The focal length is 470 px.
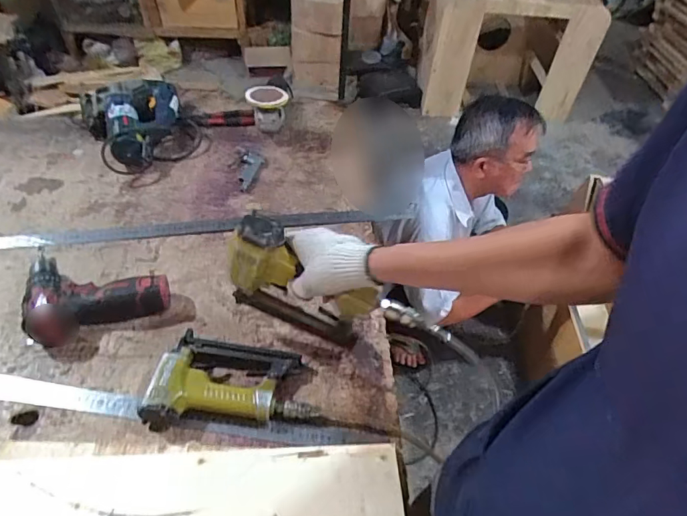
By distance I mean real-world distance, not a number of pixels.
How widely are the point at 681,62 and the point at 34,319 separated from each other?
2637 millimetres

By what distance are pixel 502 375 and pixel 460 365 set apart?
14.0cm

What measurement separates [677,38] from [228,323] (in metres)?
2.495

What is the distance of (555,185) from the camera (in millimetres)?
2027

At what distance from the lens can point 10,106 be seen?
6.810 feet

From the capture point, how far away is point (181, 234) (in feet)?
2.831

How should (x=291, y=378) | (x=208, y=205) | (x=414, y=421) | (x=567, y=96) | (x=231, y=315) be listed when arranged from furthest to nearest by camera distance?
(x=567, y=96) → (x=414, y=421) → (x=208, y=205) → (x=231, y=315) → (x=291, y=378)

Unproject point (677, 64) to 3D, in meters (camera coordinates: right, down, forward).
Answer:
(1.513, -0.877, 2.144)

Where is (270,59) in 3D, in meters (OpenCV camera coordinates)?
(-0.393, -1.078, 2.564)

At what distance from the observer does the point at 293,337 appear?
0.734m

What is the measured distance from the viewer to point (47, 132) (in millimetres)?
1058

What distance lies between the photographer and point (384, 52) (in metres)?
2.505

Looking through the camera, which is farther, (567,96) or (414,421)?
(567,96)

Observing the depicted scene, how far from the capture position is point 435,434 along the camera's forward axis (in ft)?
4.609

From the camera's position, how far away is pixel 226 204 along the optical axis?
92.6 centimetres

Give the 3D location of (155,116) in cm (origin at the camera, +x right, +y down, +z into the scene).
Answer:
(-40.6, -30.5, 102.2)

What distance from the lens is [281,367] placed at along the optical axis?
0.681m

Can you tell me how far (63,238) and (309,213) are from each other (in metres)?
0.439

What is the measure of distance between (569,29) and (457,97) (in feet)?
1.782

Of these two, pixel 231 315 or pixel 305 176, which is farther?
pixel 305 176

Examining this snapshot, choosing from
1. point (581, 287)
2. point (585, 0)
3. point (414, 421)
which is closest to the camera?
point (581, 287)

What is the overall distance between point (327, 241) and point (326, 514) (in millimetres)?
320

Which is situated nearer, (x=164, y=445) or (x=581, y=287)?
(x=581, y=287)
